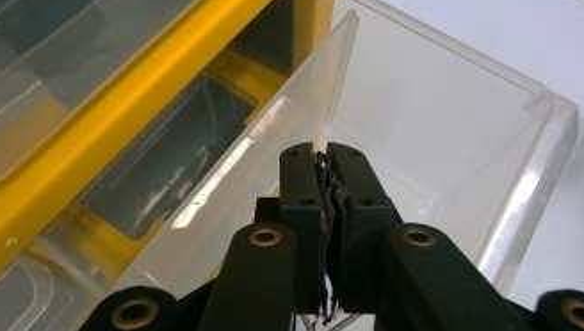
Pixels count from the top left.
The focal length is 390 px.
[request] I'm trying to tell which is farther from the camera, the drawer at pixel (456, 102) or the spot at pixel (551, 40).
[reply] Farther: the spot at pixel (551, 40)
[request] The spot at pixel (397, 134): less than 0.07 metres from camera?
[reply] no
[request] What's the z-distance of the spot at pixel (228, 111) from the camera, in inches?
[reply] Approximately 8 inches.
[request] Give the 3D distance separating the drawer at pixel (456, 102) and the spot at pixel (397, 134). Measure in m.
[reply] Just about 0.04 metres.
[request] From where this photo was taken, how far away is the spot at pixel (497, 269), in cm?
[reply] It's about 10 centimetres away.
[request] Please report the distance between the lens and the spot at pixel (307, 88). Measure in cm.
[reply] Somewhere near 13 centimetres.
